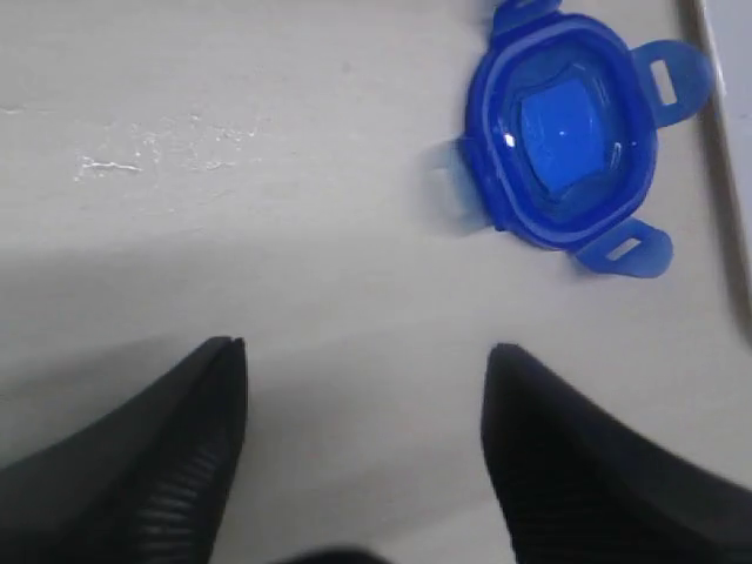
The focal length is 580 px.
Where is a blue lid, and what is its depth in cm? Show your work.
Pixel: (568, 111)
Opposite edges: (553, 248), (605, 26)
Size in pixels = √((605 − 553)² + (248 − 26)²) = 228 px
Actual size ≈ 8.7 cm
Depth = focal length × actual size / size in pixels = 580 × 8.7 / 228 = 22.1 cm
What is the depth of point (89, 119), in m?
0.150
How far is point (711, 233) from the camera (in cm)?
25.8
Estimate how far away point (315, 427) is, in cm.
17.6
